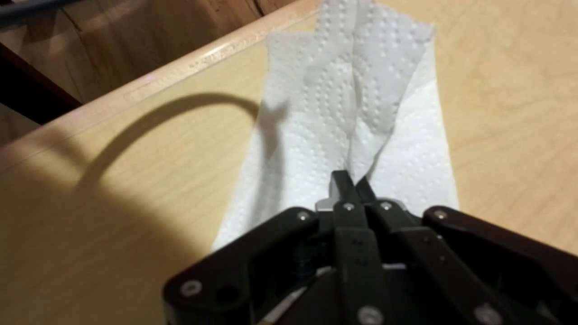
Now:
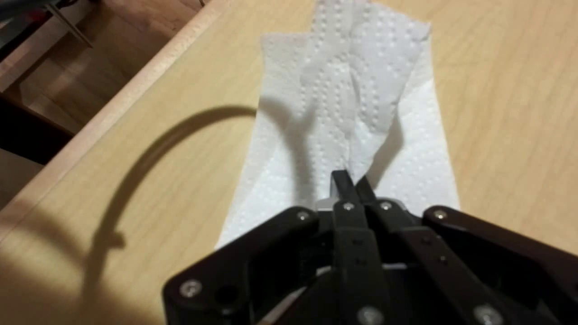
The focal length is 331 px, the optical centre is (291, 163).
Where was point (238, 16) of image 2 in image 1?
[98, 145]
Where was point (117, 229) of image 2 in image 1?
out of view
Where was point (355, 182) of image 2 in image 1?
moved
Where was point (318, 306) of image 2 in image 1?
on the gripper
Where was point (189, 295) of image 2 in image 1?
on the gripper
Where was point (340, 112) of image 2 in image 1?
moved
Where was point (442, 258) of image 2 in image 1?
on the gripper
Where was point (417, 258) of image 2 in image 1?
on the gripper
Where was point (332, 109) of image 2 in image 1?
moved
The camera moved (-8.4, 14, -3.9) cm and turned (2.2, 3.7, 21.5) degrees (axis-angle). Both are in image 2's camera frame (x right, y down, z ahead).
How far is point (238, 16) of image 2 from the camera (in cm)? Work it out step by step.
Match in image 1: (98, 145)
Lens distortion: small
Corrected for the turn = (98, 145) rotated by (-2.2, -3.7, -21.5) degrees = (78, 236)
Parallax in y = 236 - 16 = 220 px
Pixels from centre = 236 - 163 = 73 px
Depth = (focal length · move down - pixels from centre · move ahead) / parallax = (331 · 14 - 73 · (-3.9)) / 220 = (4634 - (-284.7)) / 220 = 4918.7 / 220 = 22.4 cm
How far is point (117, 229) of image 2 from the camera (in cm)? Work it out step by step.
Match in image 1: out of view, so can't triangulate
Depth by eye ≈ 18.3 cm
